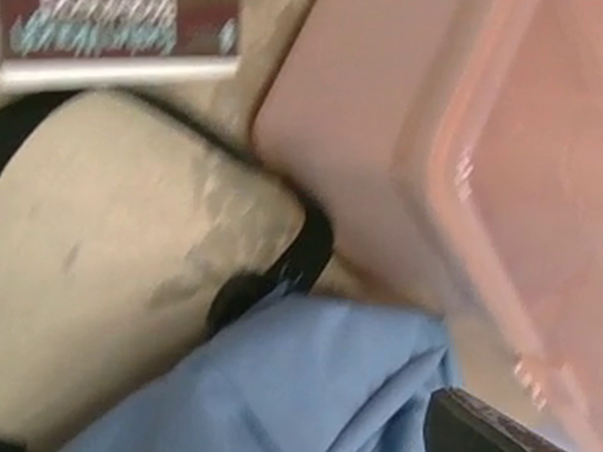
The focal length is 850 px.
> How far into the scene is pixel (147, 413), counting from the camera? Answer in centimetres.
32
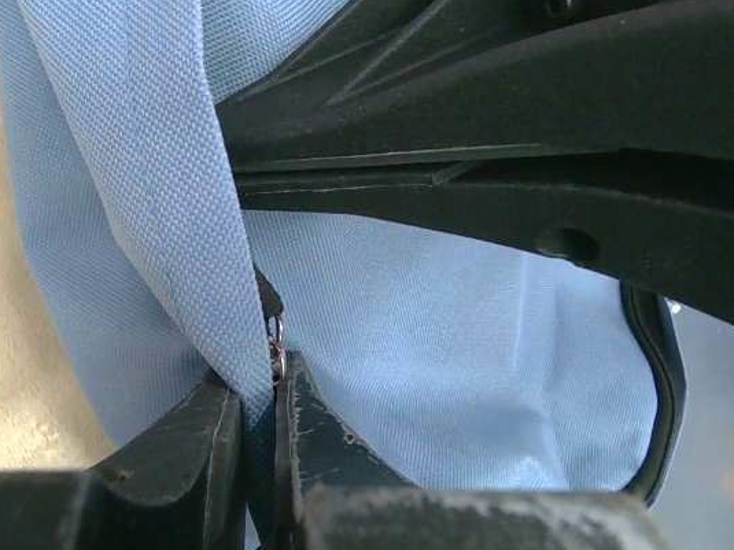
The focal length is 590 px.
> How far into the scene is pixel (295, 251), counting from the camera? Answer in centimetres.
19
